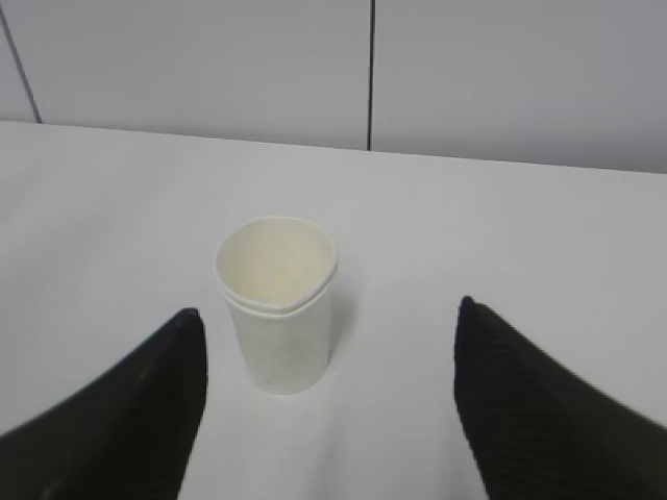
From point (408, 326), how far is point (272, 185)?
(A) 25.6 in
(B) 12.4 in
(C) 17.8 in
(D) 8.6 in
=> D
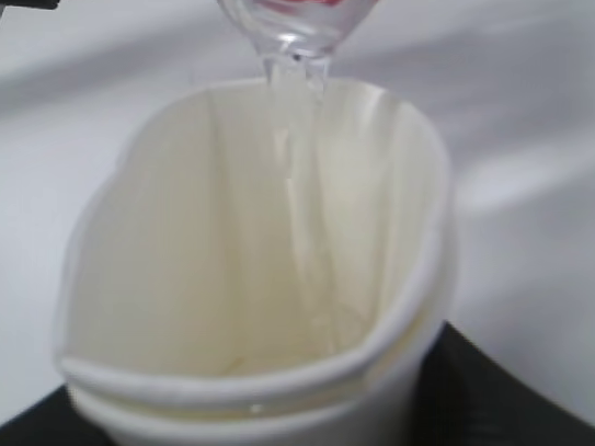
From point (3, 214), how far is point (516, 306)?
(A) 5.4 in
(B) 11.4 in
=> B
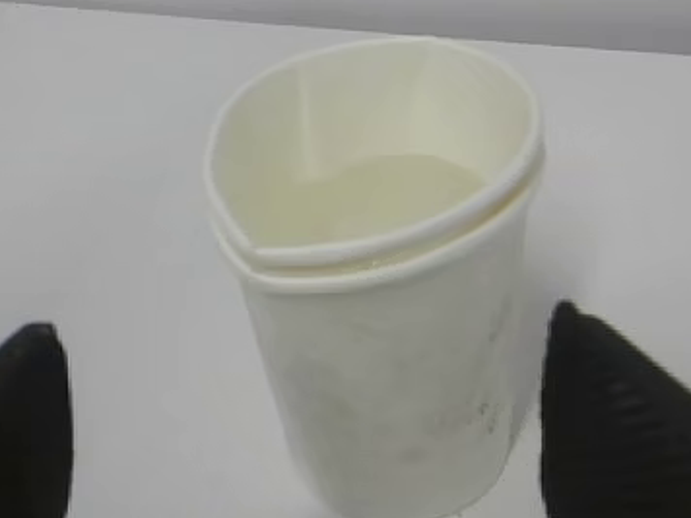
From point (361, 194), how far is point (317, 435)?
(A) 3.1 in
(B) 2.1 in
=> B
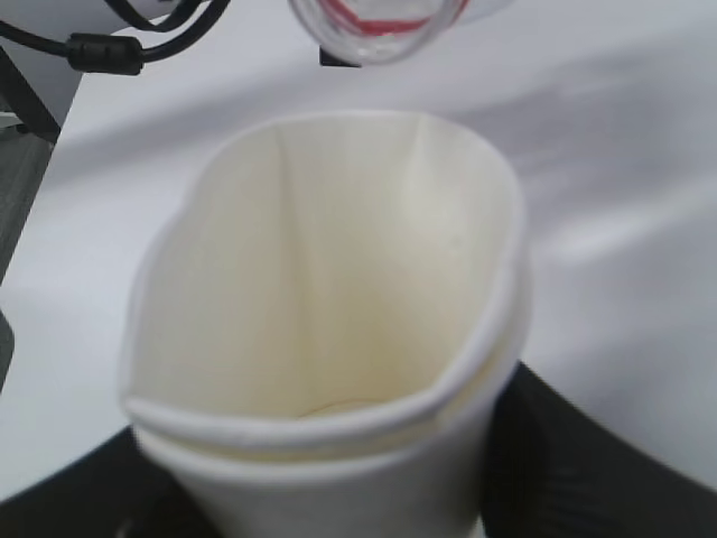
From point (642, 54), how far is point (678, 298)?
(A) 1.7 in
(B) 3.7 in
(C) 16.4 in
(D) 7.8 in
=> D
